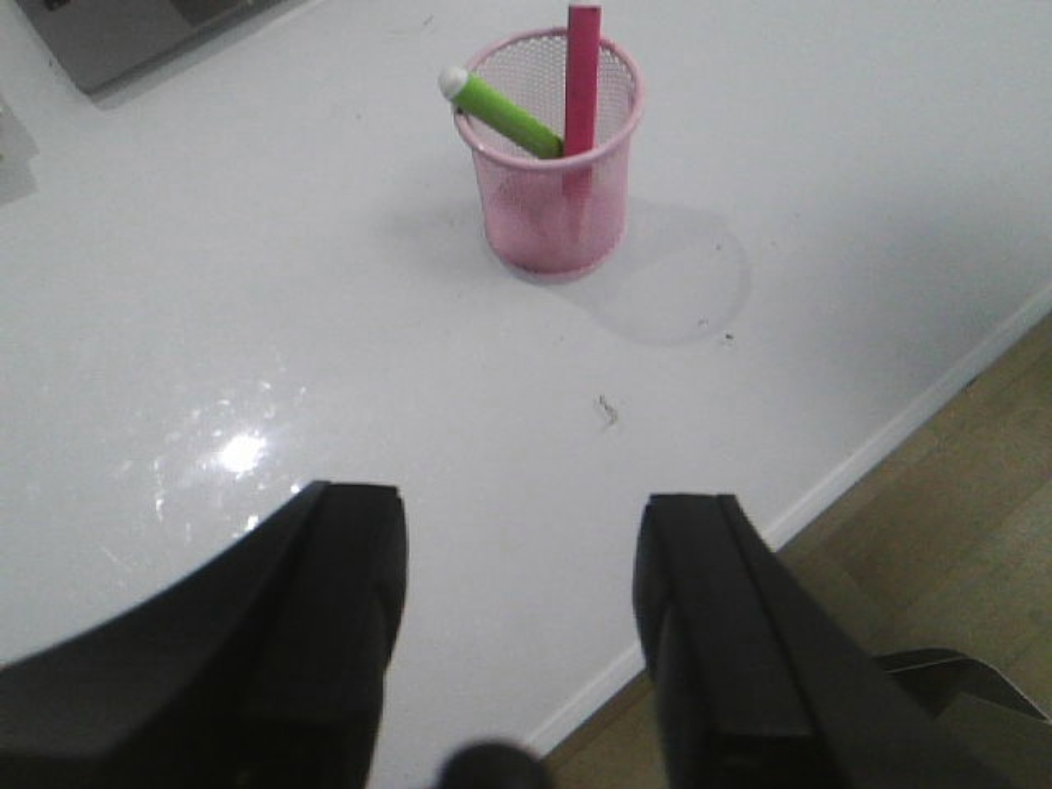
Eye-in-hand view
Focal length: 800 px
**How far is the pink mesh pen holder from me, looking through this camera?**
39.9 centimetres

